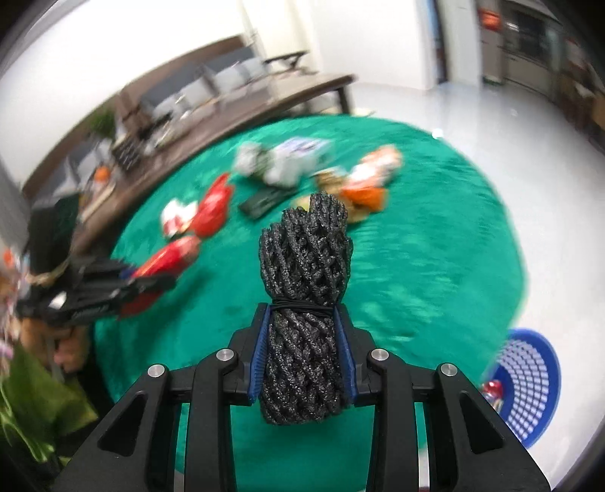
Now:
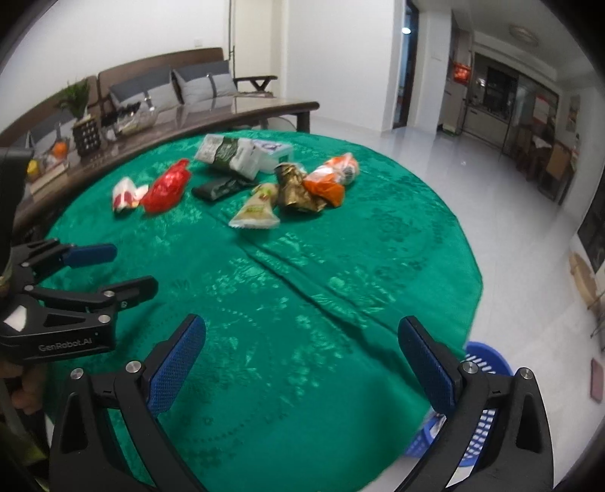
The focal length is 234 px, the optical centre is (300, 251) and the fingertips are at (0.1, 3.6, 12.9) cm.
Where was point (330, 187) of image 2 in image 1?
[369, 194]
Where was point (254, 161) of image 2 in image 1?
[293, 168]
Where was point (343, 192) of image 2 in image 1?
[385, 194]
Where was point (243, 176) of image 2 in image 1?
[283, 187]
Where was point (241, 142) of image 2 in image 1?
[274, 151]
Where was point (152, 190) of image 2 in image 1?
[198, 213]
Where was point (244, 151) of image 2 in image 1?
[280, 162]
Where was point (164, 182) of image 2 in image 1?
[208, 205]
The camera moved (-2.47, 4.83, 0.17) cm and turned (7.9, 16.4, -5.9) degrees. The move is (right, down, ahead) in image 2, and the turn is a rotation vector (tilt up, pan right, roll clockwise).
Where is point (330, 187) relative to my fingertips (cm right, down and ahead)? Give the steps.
Same point in image 1: (369, 194)
Lens distortion: small
Corrected for the turn = (369, 194) rotated by (-7.9, -16.4, 5.9) degrees = (303, 233)
Parallax in y = 233 − 187 = 46 px
Pixels from centre = 233 − 251 = -18 px
Depth = (focal length × move down − pixels from centre × move ahead) ÷ parallax = (234 × 4.83 − (-18) × 0.17) ÷ 46 = (1130.22 − (-3.06)) ÷ 46 = 1133.28 ÷ 46 = 24.6 cm
Right of the camera ≈ 3.3 cm
Down from the camera ≈ -6.8 cm
Offset = (right, down, depth) − fingertips = (3.3, -6.8, 24.6) − (0.1, 3.6, 12.9) = (3.2, -10.4, 11.7) cm
Between the fingers? no
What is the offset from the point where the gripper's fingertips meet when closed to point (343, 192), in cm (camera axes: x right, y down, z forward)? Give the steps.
Same point in image 1: (385, 194)
Lens distortion: small
Corrected for the turn = (385, 194) rotated by (-7.9, -16.4, 5.9) degrees = (317, 235)
Parallax in y = 235 − 192 = 43 px
Pixels from centre = 235 − 251 = -16 px
Depth = (focal length × move down − pixels from centre × move ahead) ÷ parallax = (234 × 4.83 − (-16) × 0.17) ÷ 43 = (1130.22 − (-2.72)) ÷ 43 = 1132.94 ÷ 43 = 26.3 cm
Right of the camera ≈ 5.0 cm
Down from the camera ≈ -6.8 cm
Offset = (right, down, depth) − fingertips = (5.0, -6.8, 26.3) − (0.1, 3.6, 12.9) = (4.9, -10.4, 13.4) cm
Between the fingers? no
